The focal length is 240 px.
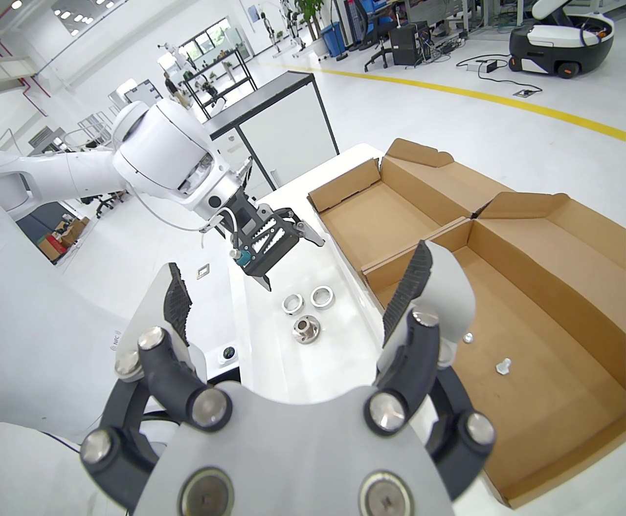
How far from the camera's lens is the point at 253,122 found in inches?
38.22

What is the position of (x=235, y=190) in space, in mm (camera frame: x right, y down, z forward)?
(-84, -73, 297)

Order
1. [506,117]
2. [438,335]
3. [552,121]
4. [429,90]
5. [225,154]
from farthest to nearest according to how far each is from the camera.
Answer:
[429,90]
[506,117]
[552,121]
[225,154]
[438,335]

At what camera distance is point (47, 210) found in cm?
337.0

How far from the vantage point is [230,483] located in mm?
45

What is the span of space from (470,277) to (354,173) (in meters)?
0.386

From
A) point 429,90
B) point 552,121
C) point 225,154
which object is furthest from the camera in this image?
point 429,90

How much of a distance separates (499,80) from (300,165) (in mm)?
2218

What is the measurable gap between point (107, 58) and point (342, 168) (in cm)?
646.2

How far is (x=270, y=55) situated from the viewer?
5279 mm

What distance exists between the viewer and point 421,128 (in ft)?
6.362

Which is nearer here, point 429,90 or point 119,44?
point 429,90

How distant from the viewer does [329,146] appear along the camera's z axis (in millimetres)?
1117

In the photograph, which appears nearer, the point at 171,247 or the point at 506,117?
the point at 506,117

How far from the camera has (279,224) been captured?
0.242m

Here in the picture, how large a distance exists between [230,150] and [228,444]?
1107mm

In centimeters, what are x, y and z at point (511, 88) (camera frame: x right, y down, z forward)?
(174.2, -134.0, 178.6)

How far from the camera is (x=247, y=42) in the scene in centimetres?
498.5

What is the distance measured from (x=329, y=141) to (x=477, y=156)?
1.112 meters

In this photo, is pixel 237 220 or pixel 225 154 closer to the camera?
pixel 237 220

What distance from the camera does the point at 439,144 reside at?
68.24 inches

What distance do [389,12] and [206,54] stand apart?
3.744 m

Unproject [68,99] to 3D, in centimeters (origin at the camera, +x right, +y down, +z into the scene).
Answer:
(-478.2, -308.3, 452.0)
